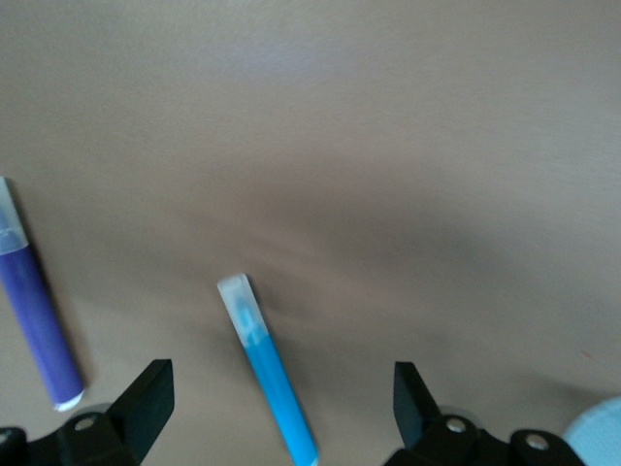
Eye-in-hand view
From the hand's current position, the slim bright blue felt marker is to the left.
